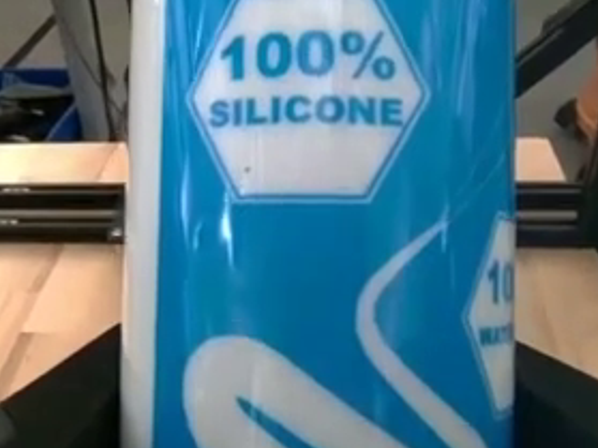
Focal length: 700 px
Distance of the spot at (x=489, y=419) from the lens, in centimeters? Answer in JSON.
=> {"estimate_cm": 7.4}
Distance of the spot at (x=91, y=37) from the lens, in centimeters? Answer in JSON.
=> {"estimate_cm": 221.1}
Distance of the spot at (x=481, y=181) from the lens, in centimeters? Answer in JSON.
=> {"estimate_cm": 7.4}
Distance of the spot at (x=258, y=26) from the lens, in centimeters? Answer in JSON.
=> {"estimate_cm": 6.8}
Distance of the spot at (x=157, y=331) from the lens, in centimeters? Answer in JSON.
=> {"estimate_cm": 7.2}
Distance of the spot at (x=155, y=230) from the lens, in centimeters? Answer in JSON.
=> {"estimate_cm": 7.4}
